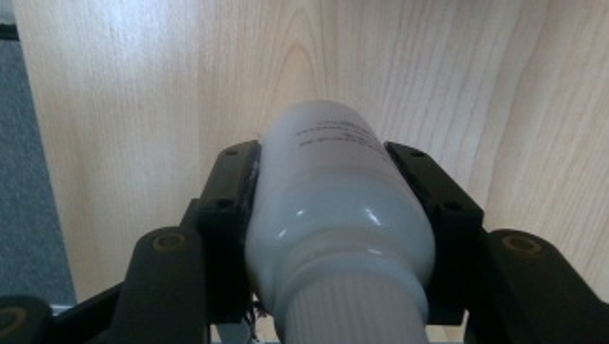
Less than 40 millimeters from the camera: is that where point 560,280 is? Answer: no
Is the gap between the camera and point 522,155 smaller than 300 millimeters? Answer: yes
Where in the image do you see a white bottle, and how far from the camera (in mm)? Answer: 333,216, 72 millimeters
